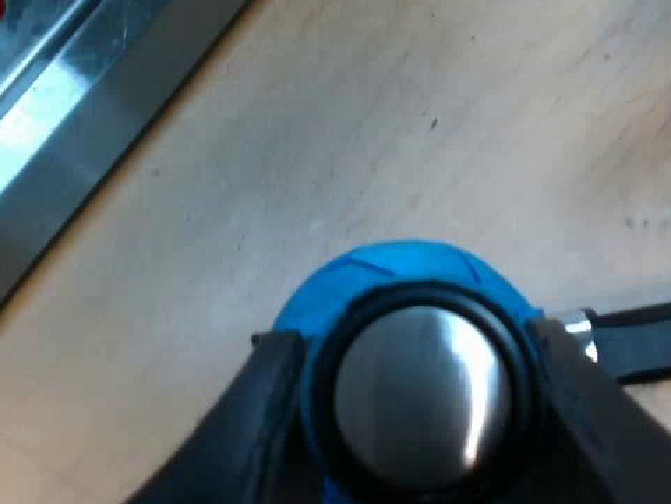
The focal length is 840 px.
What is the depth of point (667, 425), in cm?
24.9
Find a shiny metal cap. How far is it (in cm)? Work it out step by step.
Position in the image: (421, 393)
Edges: (373, 323), (469, 472)
Apparent size = √((469 − 373)² + (472 − 323)²) = 177 px
Actual size ≈ 1.7 cm
Depth = focal length × actual size ÷ apparent size = 840 × 1.7 ÷ 177 = 8.1 cm
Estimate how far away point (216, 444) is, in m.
0.086
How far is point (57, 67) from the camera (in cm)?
21.3
